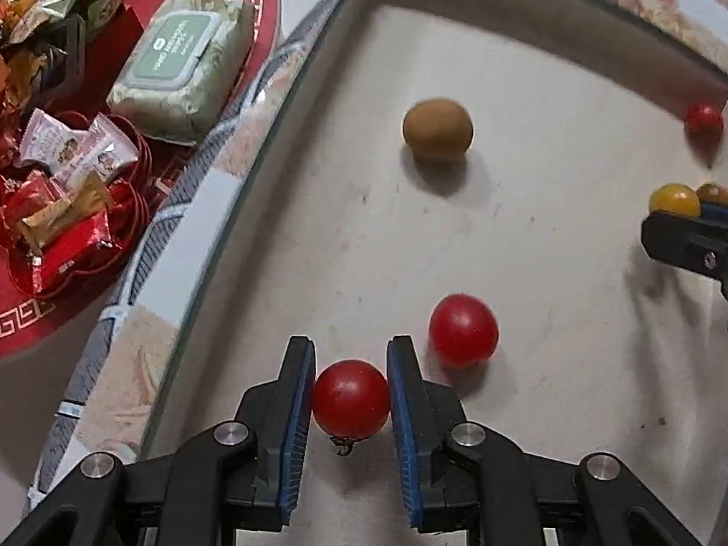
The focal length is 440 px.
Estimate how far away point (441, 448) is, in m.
0.07
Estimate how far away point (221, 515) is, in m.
0.06
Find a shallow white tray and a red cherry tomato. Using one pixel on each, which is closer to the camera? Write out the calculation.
Shallow white tray: at (340, 246), depth ≈ 15.8 cm
Red cherry tomato: at (463, 329), depth ≈ 12.9 cm
Comparison: 12.9 < 15.8
Answer: red cherry tomato
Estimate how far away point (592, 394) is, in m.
0.14
